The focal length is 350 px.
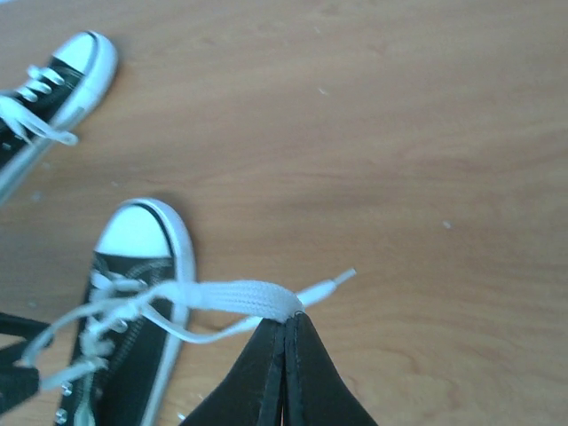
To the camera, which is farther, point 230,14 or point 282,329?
point 230,14

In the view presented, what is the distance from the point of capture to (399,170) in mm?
290

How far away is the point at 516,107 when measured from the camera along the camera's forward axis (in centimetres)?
28.6

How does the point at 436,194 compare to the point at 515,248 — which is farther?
the point at 436,194

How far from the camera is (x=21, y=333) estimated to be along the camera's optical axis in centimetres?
21.8

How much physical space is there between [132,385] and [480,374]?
238 mm

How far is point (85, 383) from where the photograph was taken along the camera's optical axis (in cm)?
23.6

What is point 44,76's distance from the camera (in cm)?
37.8

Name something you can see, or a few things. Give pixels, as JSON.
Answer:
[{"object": "lace", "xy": [240, 299]}]

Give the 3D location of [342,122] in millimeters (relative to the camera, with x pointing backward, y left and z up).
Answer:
(-321, -53, 83)

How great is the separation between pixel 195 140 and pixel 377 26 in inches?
8.71

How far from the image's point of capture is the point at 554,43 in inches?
11.81

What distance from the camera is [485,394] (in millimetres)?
219

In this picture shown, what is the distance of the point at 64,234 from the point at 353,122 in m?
0.307

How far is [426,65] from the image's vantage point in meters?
0.323

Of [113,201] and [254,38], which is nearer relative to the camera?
[113,201]

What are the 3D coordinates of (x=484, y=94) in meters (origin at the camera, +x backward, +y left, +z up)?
(-0.298, -0.173, 0.102)

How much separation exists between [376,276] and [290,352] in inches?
7.92
